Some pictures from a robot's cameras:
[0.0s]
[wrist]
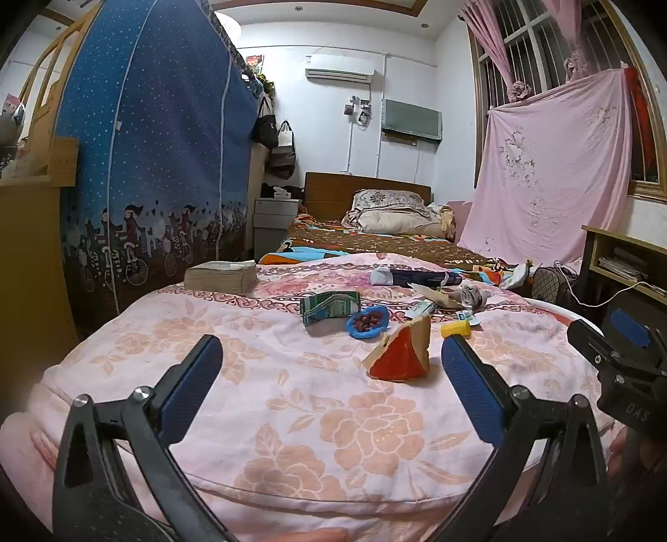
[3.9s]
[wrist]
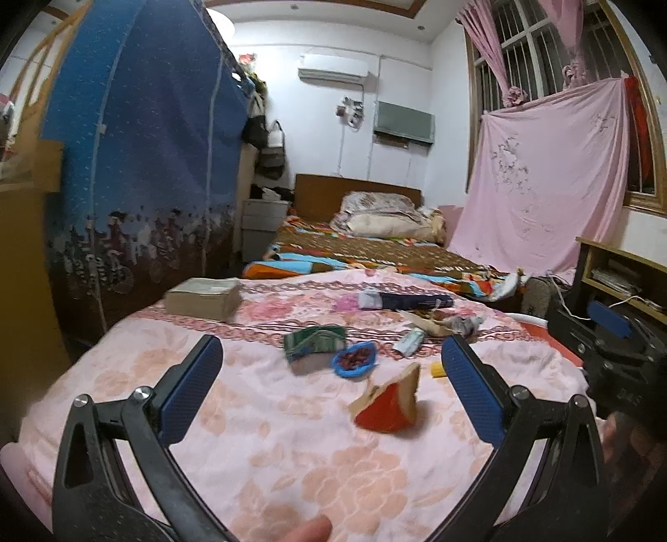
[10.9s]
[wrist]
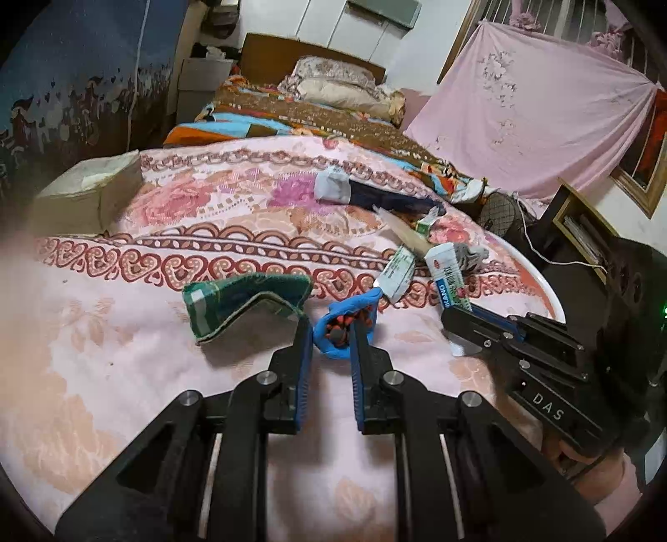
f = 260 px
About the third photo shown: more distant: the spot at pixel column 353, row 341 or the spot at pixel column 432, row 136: The spot at pixel column 432, row 136.
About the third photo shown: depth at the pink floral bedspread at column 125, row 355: 9.0 centimeters.
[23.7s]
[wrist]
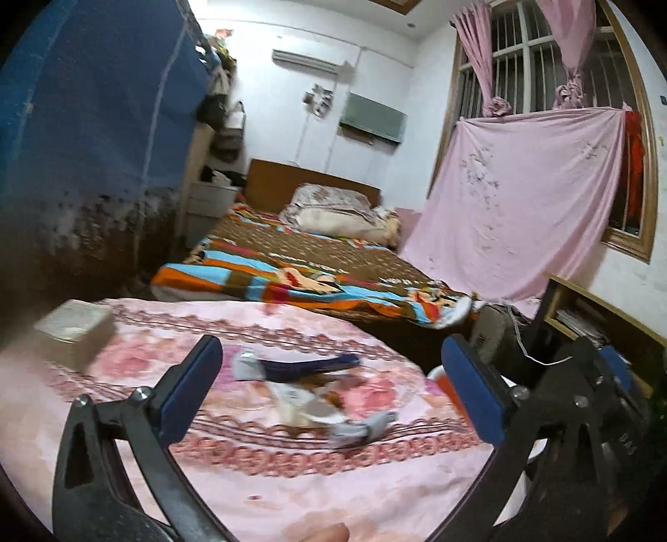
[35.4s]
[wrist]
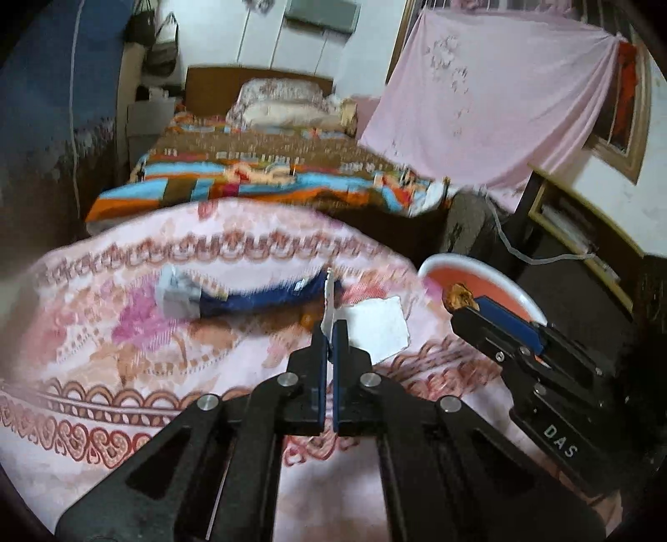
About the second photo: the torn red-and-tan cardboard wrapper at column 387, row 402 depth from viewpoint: 15.1 centimeters.
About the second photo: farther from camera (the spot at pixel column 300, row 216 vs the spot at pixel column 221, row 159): The spot at pixel column 300, row 216.
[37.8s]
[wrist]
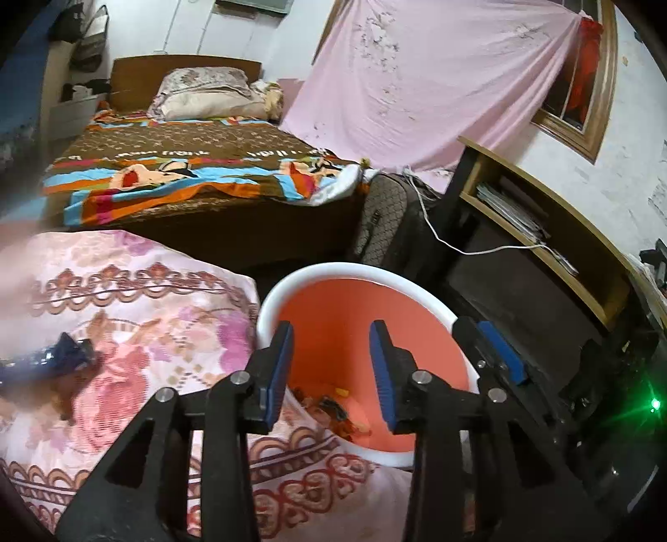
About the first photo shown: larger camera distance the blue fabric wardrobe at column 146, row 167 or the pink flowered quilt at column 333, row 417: The blue fabric wardrobe.
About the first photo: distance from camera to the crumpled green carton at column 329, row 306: 26.3 centimeters.
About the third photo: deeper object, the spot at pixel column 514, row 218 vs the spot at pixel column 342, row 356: The spot at pixel column 514, row 218.
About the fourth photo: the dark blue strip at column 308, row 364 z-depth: 26.9 centimeters.
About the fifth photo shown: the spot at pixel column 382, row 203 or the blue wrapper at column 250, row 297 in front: The blue wrapper at column 250, row 297.
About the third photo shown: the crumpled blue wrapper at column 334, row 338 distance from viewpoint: 12.3 centimeters.
